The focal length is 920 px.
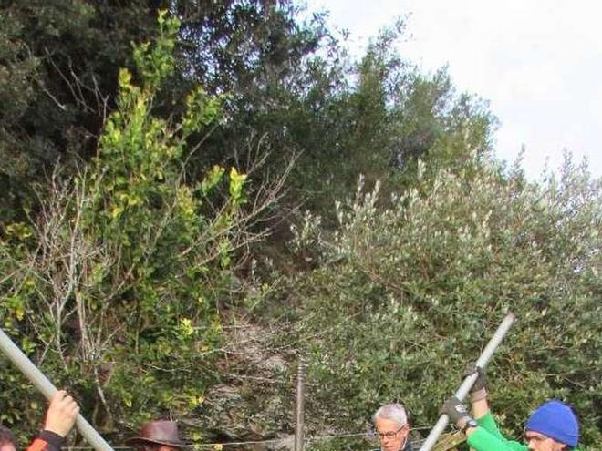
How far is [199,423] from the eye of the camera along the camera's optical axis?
29.9ft

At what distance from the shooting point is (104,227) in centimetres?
798

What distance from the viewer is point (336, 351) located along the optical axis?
9078mm

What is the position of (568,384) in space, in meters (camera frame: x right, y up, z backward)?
(2.65, -1.57, -9.16)

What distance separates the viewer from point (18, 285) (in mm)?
7806

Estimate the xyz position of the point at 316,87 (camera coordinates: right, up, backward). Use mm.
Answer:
(218, 1896, -12592)

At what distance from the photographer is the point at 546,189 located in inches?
385

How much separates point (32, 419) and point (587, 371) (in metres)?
5.24

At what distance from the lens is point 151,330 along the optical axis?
26.9ft

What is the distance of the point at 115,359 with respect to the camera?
792cm

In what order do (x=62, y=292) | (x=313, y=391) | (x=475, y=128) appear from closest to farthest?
(x=62, y=292)
(x=313, y=391)
(x=475, y=128)

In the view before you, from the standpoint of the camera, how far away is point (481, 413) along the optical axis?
541 centimetres

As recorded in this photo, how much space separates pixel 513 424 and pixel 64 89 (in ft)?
20.8

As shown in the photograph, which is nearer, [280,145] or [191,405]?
[191,405]

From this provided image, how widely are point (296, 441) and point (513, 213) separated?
367 centimetres

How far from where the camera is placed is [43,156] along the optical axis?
9.78m

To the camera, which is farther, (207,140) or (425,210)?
(207,140)

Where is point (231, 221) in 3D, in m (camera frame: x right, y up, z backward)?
(-0.65, 0.03, -8.61)

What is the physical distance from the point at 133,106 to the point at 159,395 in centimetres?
273

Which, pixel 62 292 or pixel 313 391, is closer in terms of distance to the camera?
pixel 62 292

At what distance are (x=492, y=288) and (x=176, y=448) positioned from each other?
500 cm

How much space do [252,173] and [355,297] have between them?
3167 millimetres

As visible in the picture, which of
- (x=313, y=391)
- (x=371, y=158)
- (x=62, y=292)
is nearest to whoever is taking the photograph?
(x=62, y=292)
